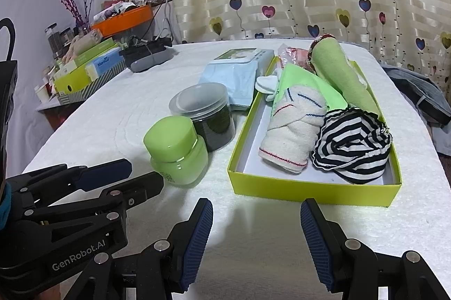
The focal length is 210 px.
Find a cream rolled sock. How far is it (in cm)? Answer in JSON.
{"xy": [294, 132], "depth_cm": 17.7}
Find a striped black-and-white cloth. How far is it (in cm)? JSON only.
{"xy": [353, 145], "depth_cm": 17.7}
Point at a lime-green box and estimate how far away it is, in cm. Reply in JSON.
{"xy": [308, 190], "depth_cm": 17.0}
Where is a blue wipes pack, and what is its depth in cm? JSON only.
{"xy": [234, 73], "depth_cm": 26.9}
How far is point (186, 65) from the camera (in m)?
0.494
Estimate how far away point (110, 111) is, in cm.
37.5
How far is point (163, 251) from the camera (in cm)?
7.1
